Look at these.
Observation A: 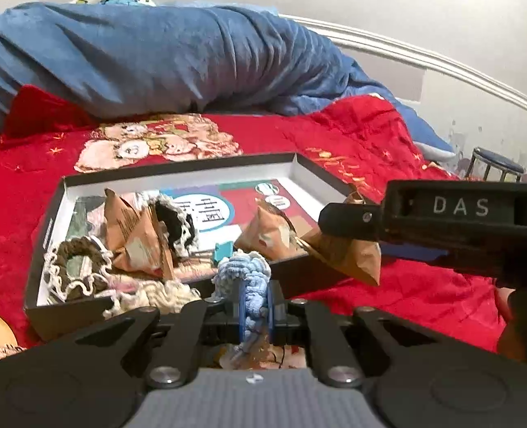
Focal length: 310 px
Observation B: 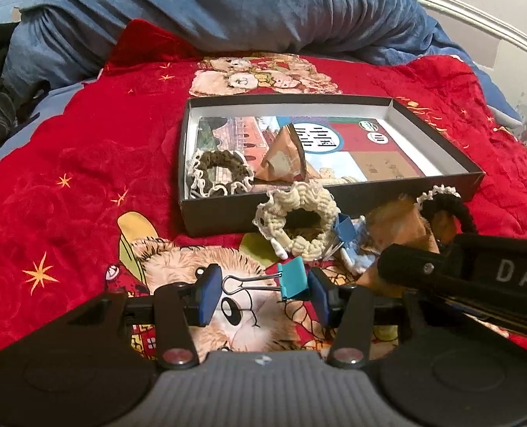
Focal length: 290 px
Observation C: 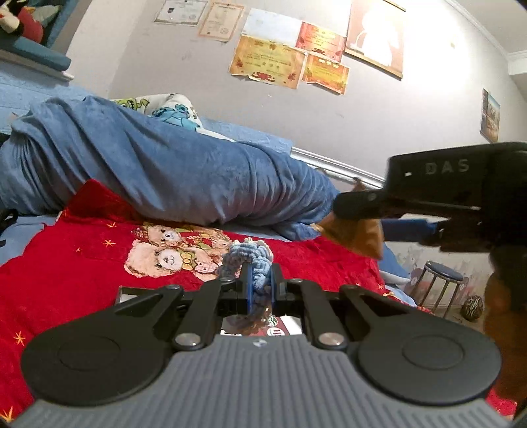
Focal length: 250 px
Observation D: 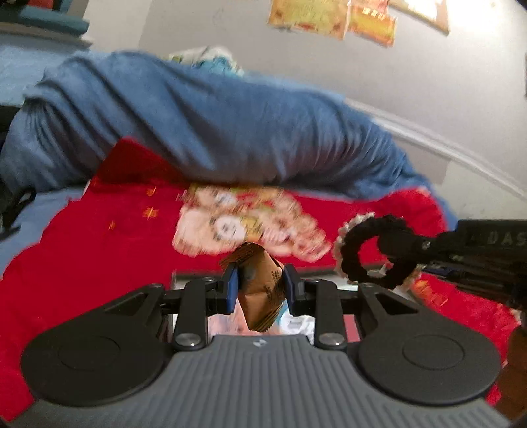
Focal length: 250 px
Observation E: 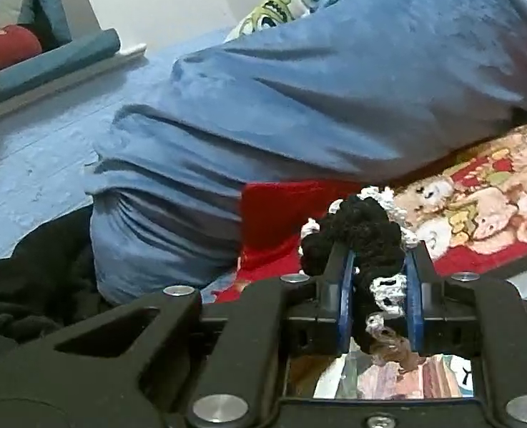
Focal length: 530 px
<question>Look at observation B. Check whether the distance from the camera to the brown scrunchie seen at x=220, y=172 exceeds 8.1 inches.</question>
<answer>Yes.</answer>
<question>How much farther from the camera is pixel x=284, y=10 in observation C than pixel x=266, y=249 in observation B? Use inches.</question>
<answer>33.9</answer>
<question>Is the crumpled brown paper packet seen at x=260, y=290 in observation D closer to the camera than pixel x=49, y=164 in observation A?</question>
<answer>Yes.</answer>
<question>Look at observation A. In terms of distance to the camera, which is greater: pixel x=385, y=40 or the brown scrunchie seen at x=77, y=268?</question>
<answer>pixel x=385, y=40</answer>
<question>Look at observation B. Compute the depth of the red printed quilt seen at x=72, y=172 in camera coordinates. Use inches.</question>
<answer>10.9</answer>
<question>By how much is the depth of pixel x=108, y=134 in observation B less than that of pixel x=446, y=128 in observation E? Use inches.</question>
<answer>15.1</answer>
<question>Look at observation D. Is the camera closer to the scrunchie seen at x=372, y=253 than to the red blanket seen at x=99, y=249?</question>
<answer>No.</answer>
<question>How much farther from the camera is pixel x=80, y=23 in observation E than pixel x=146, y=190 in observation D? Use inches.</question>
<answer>31.2</answer>
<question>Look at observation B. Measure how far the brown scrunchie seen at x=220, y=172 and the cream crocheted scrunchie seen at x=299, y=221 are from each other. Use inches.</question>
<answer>4.2</answer>
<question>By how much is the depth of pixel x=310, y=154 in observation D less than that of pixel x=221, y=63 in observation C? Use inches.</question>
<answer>20.2</answer>
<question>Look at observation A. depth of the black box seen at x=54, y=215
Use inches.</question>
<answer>10.2</answer>
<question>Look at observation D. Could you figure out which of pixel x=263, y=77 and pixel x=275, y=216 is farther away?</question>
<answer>pixel x=263, y=77</answer>
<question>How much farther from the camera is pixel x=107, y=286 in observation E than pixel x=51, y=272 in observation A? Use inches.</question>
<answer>27.9</answer>
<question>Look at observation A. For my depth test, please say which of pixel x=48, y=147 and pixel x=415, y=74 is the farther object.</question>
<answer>pixel x=415, y=74</answer>
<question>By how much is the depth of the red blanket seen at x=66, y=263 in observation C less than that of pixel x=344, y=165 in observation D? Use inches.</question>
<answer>14.8</answer>
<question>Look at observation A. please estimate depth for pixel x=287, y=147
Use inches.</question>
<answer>22.7</answer>
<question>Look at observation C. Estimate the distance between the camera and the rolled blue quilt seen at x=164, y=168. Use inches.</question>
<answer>24.1</answer>
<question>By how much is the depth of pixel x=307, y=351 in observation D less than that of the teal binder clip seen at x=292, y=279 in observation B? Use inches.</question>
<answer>3.7</answer>
